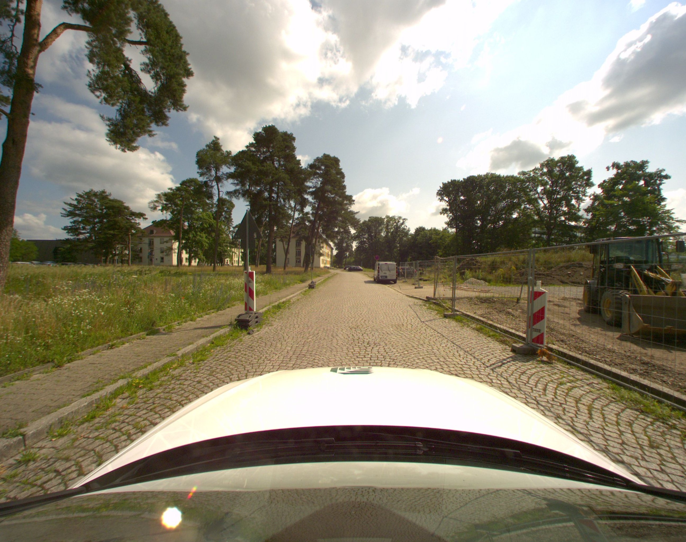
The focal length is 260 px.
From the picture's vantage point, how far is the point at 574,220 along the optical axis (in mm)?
51513

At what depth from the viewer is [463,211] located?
72.5 m

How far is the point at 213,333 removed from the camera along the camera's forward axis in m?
5.59

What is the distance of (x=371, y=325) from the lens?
660 cm

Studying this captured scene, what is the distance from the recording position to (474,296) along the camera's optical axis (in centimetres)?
1119

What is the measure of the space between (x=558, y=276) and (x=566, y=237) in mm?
46528

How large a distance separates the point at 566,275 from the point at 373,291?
17.4 m

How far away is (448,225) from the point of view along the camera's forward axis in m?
77.4

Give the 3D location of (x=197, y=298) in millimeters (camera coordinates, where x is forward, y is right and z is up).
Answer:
(8032, -4703, -897)

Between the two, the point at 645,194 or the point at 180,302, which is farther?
the point at 645,194

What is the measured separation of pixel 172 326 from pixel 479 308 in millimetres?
9959

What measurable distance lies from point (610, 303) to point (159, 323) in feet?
38.2

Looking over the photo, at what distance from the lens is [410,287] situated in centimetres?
1892

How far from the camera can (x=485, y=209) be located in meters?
68.3

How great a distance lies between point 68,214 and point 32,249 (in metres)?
27.3

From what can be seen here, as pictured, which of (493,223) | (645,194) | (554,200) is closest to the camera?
(645,194)

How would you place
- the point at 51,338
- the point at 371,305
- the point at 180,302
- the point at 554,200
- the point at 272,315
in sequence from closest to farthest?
the point at 51,338, the point at 180,302, the point at 272,315, the point at 371,305, the point at 554,200

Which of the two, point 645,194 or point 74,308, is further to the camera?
point 645,194

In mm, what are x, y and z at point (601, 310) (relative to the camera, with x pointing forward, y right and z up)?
(7446, 7370, -1176)

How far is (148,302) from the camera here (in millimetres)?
6470

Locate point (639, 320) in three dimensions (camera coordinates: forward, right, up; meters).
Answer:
(5.64, 6.41, -1.11)

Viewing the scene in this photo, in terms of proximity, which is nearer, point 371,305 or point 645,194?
point 371,305

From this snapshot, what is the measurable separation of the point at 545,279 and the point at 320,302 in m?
20.1
